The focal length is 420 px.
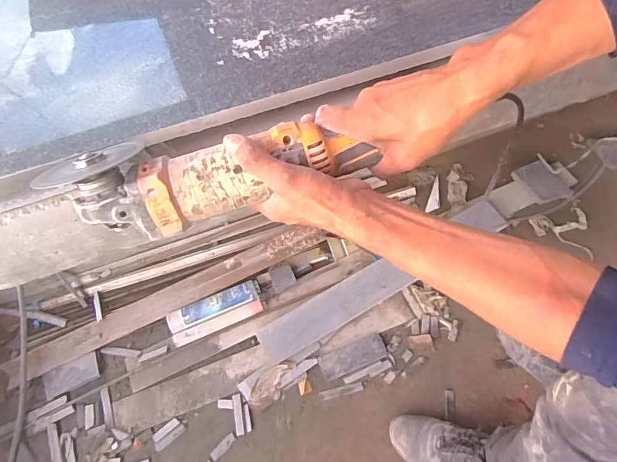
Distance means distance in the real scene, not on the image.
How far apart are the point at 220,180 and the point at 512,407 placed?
978mm

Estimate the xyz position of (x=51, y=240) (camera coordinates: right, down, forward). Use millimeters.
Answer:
(-305, 11, 497)

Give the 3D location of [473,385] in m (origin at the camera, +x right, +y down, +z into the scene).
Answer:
(0.416, 0.391, 1.056)

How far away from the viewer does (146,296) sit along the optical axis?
1.176 meters

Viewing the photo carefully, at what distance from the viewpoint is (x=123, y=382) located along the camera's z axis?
110.9 cm

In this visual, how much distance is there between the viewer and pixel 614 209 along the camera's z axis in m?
1.281

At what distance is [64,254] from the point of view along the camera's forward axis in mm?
527

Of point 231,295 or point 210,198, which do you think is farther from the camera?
point 231,295

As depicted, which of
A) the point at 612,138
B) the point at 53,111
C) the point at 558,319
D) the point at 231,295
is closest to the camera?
the point at 558,319

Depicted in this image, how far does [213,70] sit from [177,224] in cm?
19.9

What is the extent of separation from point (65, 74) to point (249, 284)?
2.456 ft

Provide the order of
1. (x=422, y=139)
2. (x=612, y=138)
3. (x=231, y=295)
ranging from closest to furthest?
(x=422, y=139) → (x=231, y=295) → (x=612, y=138)

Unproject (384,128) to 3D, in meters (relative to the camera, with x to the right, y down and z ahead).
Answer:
(0.068, -0.092, 0.375)

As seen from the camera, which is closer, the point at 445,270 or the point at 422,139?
the point at 445,270

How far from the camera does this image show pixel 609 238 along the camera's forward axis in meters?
1.232

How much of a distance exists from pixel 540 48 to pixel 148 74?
402 millimetres

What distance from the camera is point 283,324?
3.601 ft

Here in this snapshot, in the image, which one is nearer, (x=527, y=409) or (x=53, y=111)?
(x=53, y=111)

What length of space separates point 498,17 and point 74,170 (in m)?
0.496

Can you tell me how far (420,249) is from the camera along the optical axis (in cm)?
34.8

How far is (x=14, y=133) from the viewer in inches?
17.55

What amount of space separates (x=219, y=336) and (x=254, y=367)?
0.421 ft

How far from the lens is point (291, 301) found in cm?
116.7
